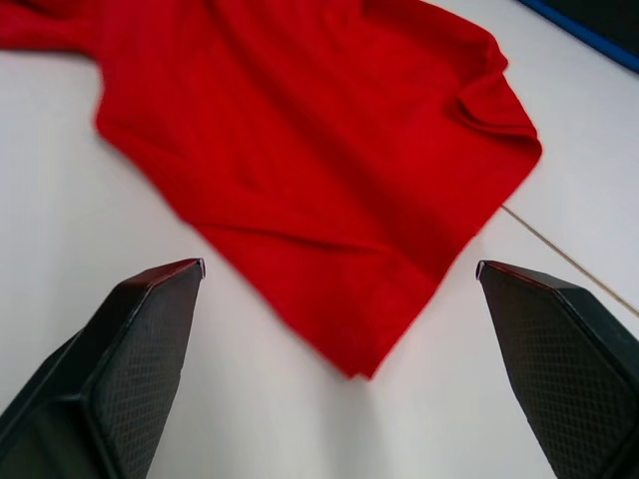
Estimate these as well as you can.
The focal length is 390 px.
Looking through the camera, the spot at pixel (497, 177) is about 0.225 m away.
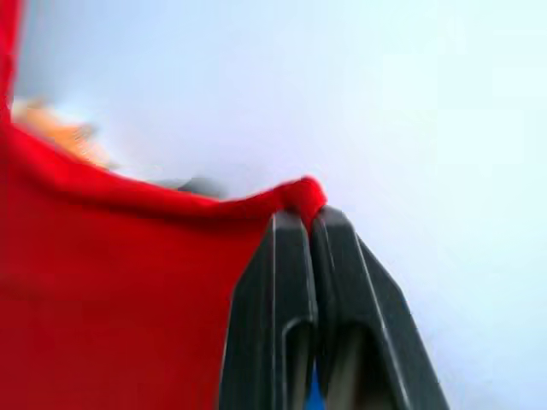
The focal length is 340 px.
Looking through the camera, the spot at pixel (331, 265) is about 0.066 m away.
